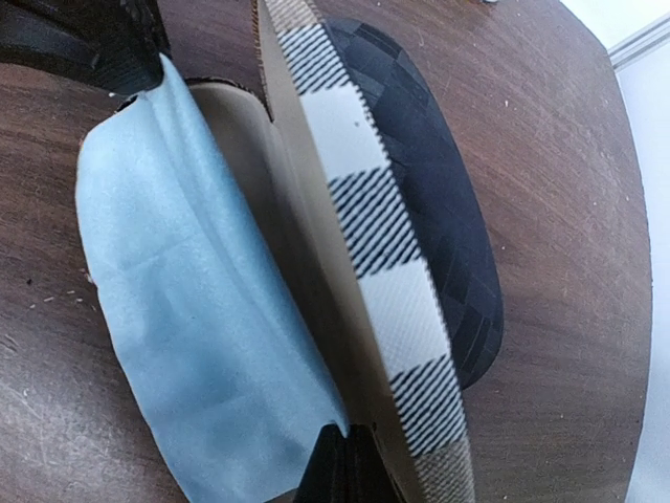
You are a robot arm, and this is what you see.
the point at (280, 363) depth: 0.097 m
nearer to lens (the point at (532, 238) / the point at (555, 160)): The point at (532, 238)
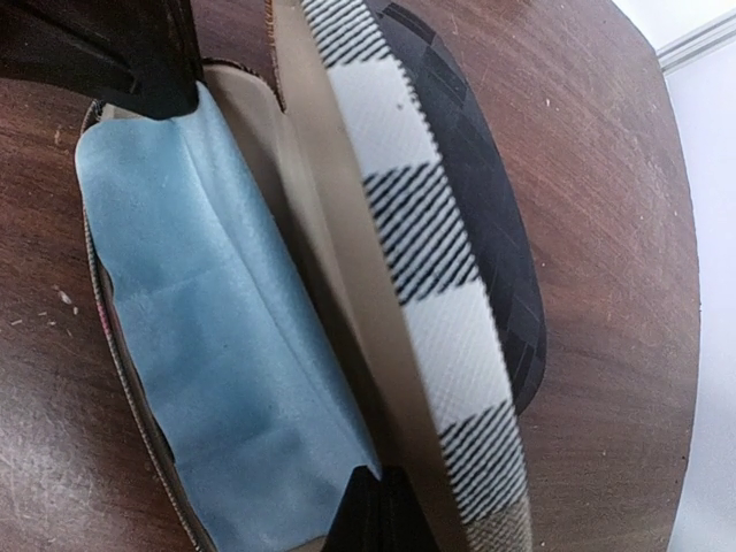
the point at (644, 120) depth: 0.287 m
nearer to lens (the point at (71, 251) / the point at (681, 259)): The point at (71, 251)
